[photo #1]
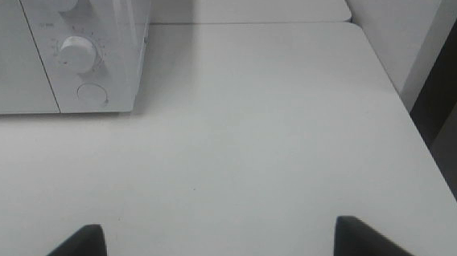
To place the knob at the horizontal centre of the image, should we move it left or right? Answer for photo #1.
right
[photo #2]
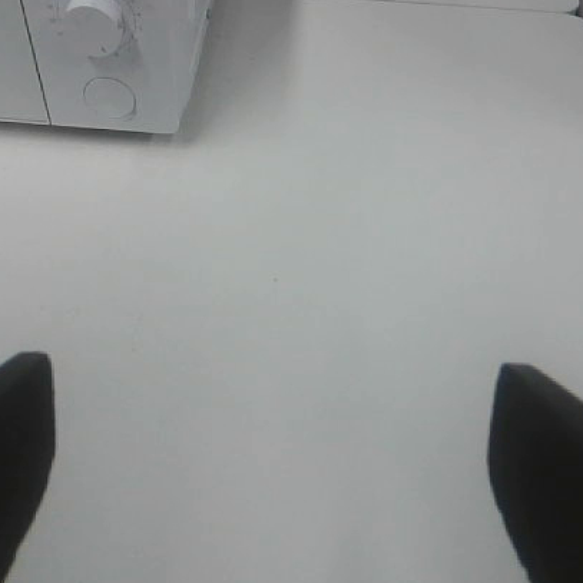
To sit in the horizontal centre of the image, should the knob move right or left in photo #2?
right
